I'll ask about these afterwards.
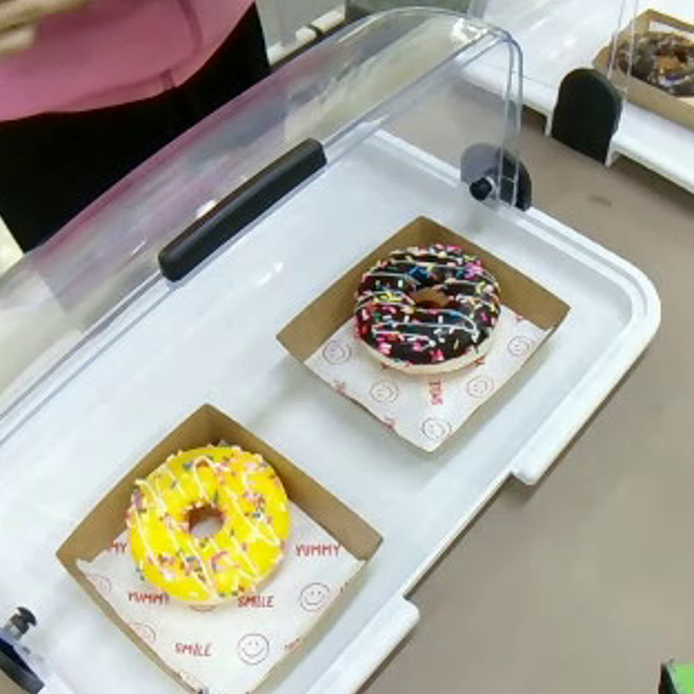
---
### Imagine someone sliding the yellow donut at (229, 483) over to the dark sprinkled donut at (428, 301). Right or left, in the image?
right

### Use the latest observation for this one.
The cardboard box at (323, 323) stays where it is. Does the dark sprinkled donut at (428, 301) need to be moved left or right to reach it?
left

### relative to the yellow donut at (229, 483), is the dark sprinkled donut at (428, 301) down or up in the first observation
up

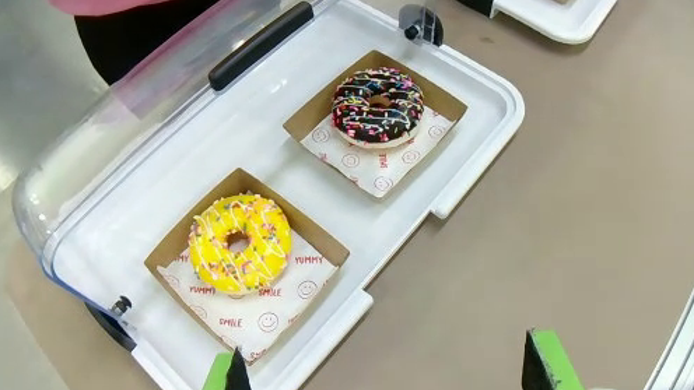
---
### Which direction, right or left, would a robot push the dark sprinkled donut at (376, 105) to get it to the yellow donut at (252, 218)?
left

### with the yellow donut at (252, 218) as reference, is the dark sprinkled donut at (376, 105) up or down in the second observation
up

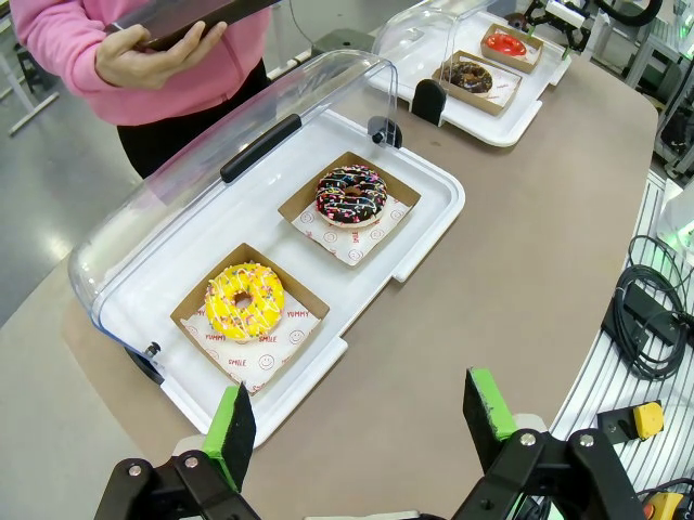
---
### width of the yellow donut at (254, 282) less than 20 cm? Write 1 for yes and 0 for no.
1

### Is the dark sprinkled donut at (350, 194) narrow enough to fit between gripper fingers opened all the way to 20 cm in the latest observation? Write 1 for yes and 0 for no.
1

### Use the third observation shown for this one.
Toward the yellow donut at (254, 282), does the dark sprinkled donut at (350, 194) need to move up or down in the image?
down

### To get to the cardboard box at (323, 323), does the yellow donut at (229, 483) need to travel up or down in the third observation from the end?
up

